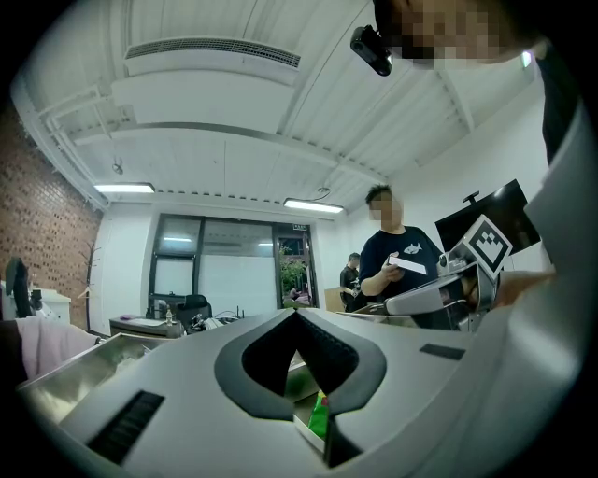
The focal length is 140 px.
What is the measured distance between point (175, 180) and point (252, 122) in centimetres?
202.8

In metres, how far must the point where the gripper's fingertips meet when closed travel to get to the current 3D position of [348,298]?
2.464

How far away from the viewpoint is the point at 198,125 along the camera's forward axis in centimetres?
112.2

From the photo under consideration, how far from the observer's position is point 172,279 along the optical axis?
85.69 inches

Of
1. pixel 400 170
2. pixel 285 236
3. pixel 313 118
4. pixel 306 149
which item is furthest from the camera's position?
pixel 285 236

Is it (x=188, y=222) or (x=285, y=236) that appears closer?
(x=188, y=222)

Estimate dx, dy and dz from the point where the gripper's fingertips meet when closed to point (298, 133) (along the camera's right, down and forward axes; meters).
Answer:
(-0.012, -1.507, 1.563)

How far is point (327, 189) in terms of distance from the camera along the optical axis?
2.425 m

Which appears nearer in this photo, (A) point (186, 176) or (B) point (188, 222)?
(A) point (186, 176)

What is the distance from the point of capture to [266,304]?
2.846 metres

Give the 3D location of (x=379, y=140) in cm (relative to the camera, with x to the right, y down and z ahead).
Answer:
(128.0, -155.6, 178.6)

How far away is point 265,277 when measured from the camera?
10.029ft

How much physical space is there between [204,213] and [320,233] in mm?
2958

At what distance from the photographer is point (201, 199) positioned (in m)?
2.537

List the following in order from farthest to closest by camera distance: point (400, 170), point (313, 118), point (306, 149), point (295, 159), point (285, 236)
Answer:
point (285, 236) → point (400, 170) → point (295, 159) → point (306, 149) → point (313, 118)

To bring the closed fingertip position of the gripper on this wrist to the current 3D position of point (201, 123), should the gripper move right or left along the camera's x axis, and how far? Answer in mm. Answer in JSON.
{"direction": "left", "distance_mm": 1112}

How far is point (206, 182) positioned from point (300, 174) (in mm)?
1769

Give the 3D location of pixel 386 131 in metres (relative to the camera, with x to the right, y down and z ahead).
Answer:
(1.309, -1.612, 1.606)

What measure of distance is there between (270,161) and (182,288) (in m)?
2.888

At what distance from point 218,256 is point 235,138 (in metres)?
2.304

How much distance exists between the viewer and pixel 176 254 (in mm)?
2343

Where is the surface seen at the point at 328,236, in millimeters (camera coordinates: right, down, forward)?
(838, -54, 3939)

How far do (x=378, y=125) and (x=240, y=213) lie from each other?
3051 mm

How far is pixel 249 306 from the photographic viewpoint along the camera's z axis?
2683 mm

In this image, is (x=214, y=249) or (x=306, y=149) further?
(x=214, y=249)

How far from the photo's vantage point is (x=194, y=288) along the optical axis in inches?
90.59

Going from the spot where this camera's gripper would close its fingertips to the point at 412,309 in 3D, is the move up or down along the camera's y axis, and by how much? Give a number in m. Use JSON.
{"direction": "down", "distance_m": 0.026}
